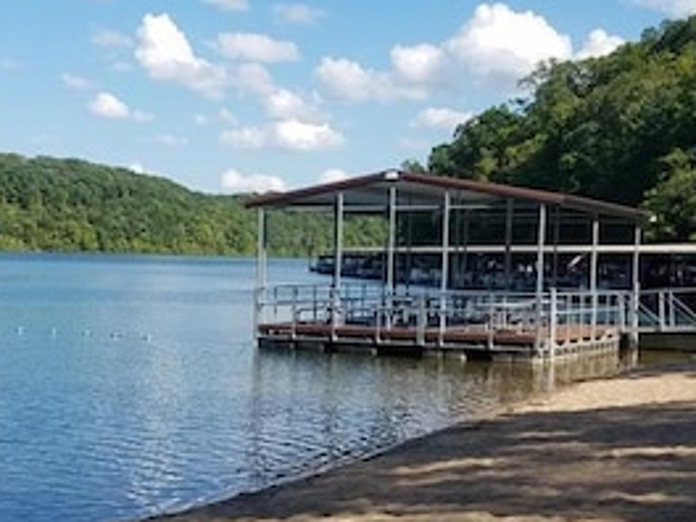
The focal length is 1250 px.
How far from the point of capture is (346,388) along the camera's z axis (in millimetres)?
25369

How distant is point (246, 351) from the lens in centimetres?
3376

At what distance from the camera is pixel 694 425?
584 inches

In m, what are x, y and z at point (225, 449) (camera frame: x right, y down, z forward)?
(-1.73, 2.66, 17.50)

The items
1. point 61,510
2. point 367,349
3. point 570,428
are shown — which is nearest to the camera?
point 61,510

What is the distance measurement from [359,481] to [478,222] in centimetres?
6372

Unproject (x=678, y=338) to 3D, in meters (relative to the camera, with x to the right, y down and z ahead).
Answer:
(10.19, 2.46, 40.11)

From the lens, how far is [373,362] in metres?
30.9

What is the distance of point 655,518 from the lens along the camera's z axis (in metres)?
9.31

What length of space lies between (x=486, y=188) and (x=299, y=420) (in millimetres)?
13697

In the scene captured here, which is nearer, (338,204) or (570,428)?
(570,428)

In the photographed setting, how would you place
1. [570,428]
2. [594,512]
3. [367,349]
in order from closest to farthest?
[594,512] < [570,428] < [367,349]

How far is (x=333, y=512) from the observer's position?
10771mm

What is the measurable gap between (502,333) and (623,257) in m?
28.0

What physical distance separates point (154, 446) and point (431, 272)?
5896cm

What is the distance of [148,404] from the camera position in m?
22.1

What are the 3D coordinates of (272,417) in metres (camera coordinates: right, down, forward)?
(-1.27, 2.63, 20.88)

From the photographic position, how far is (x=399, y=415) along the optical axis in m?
21.4

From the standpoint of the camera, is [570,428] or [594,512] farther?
[570,428]

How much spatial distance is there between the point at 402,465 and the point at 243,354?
1930cm

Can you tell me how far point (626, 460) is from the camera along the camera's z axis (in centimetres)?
1246

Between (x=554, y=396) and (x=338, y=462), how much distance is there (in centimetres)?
602

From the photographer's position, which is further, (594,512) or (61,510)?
(61,510)
